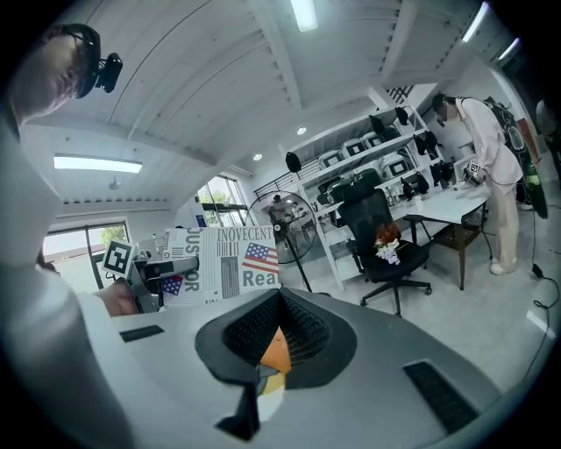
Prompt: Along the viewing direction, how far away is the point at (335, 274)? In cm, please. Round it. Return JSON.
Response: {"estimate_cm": 152}

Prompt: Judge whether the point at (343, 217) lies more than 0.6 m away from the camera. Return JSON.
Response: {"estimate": true}

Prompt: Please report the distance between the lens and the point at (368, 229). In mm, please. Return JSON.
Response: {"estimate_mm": 1183}

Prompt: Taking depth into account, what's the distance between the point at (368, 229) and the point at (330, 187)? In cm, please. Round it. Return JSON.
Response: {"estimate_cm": 67}

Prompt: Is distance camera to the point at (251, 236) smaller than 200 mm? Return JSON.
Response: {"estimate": false}

